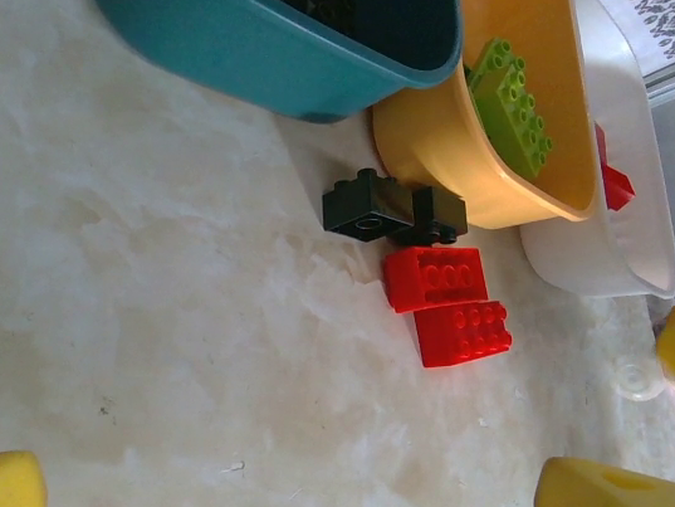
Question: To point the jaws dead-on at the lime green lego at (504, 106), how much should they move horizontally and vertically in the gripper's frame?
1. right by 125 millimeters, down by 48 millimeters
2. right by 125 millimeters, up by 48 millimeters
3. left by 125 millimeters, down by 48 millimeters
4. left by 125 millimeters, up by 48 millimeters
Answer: 2.

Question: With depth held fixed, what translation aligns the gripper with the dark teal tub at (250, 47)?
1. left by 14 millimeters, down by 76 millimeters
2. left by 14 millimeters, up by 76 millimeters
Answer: 2.

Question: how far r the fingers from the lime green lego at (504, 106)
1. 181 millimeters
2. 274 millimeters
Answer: 2.

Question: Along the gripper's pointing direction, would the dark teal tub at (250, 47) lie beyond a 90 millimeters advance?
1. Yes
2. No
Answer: 1.

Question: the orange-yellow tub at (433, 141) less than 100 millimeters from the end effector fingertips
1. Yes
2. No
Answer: 2.

